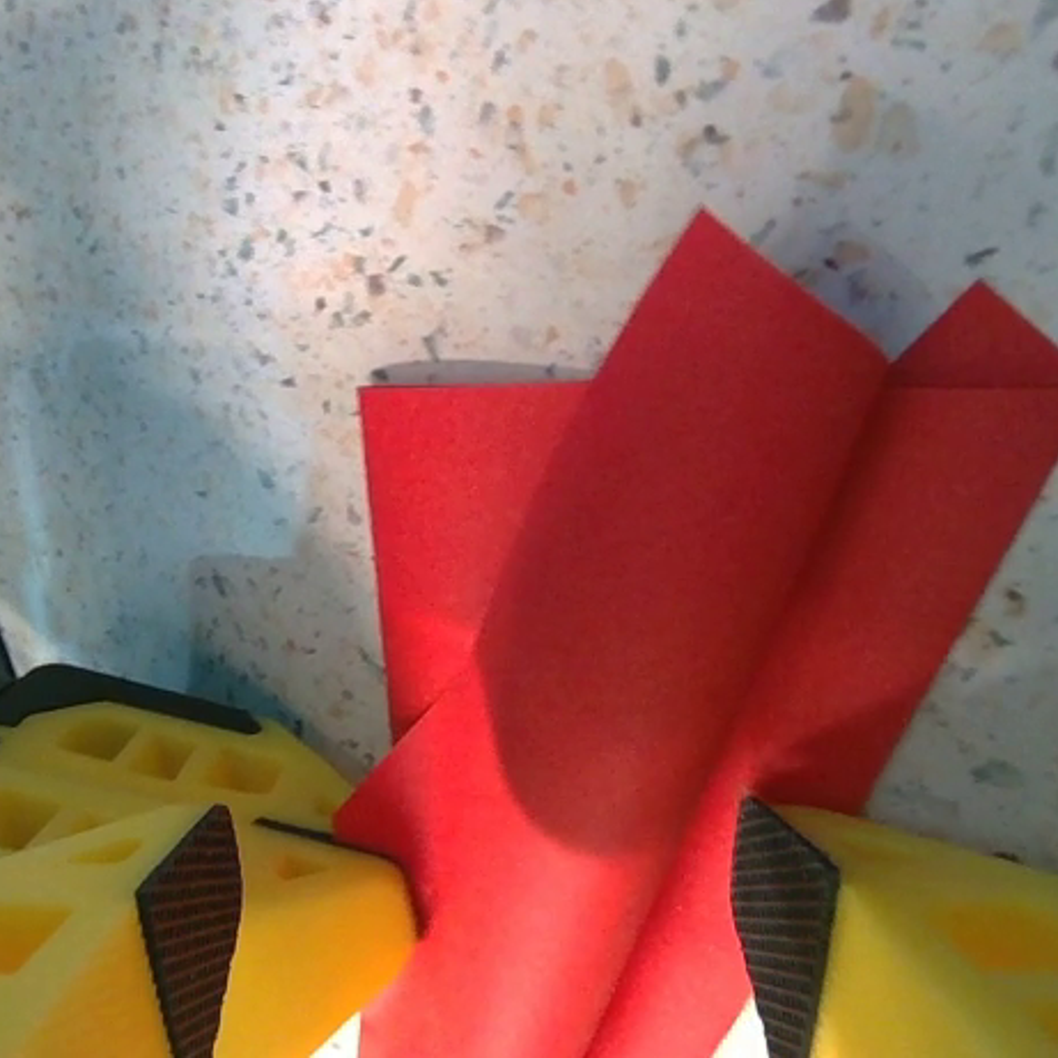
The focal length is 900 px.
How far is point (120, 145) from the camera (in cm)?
15.2
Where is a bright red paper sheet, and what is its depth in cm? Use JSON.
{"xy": [682, 581], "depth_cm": 8.4}
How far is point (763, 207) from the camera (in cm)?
8.1
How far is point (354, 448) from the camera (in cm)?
12.7
